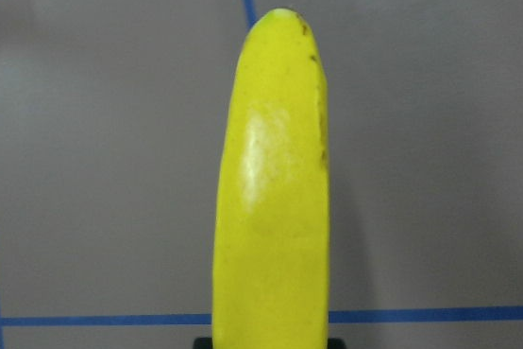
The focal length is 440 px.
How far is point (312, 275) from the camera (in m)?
0.109
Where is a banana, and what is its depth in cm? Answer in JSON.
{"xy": [271, 248], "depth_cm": 10.9}
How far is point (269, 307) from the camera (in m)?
0.108
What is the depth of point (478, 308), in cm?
32.2
